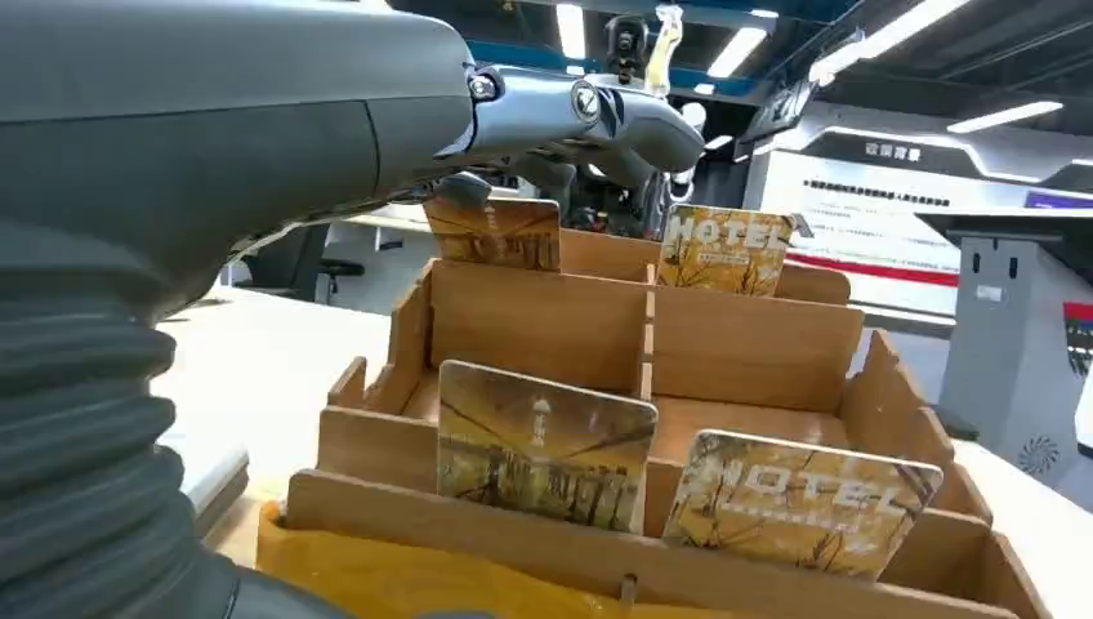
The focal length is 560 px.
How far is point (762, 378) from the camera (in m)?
0.238
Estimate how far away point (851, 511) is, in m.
0.121
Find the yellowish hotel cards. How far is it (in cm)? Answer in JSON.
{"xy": [547, 445], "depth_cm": 13.4}
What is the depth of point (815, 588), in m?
0.132
